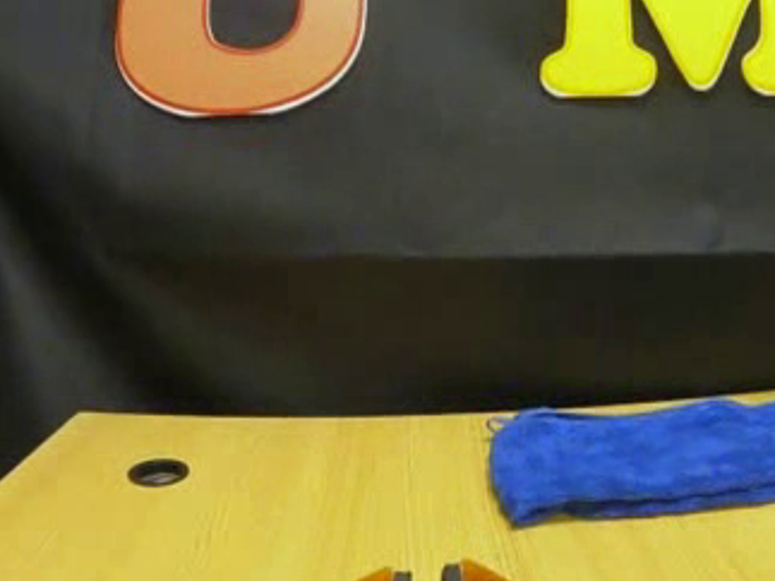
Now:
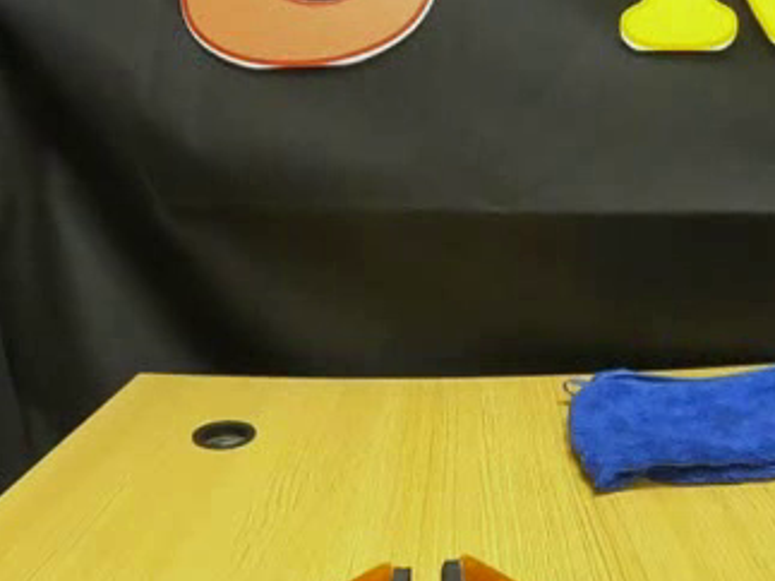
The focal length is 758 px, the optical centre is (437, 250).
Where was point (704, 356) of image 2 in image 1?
[621, 394]
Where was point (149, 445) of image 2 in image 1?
[87, 481]
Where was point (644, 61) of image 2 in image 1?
[564, 106]
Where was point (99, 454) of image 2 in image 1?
[40, 490]
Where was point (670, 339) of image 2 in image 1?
[587, 379]
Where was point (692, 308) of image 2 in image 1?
[611, 346]
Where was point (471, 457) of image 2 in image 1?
[395, 493]
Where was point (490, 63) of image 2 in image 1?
[412, 110]
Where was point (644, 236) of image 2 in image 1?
[562, 277]
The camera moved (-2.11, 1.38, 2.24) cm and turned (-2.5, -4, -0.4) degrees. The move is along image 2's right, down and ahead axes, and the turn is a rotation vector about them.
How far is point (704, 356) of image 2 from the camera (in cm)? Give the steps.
Same point in image 1: (621, 394)
Lens distortion: too large to triangulate
Depth by eye ~ 69.0 cm
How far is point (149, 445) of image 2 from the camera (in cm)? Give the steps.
Same point in image 1: (87, 481)
Lens distortion: too large to triangulate
Depth by eye ~ 54.9 cm
